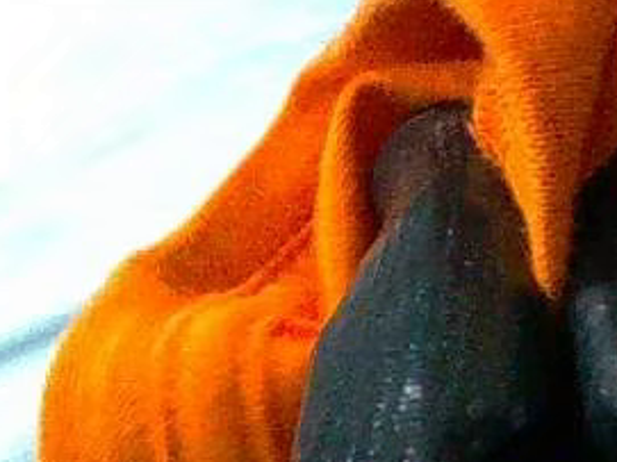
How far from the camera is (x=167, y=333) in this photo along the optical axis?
0.342 ft

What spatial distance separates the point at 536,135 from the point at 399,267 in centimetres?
1.4

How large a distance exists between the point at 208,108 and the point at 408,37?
39.8 cm

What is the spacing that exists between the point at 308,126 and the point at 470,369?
0.193 feet

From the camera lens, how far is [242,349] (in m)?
0.098

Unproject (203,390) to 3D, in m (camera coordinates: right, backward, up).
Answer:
(-0.010, -0.096, -0.015)

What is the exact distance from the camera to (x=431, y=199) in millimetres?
70

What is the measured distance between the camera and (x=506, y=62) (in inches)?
2.68

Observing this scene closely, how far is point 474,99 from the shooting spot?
0.087 meters

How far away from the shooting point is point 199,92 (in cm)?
51.0

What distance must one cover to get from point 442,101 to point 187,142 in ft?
1.203

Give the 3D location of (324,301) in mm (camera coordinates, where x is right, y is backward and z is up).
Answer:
(2, -101, -7)

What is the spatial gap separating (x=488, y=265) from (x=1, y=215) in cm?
37.5

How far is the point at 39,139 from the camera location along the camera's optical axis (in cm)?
48.2

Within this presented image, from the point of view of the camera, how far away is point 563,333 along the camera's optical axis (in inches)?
2.56

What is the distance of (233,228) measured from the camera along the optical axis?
0.384 feet

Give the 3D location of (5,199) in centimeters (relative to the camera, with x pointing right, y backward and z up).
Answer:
(-13.0, -42.5, 1.5)

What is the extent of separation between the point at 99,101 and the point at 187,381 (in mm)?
445
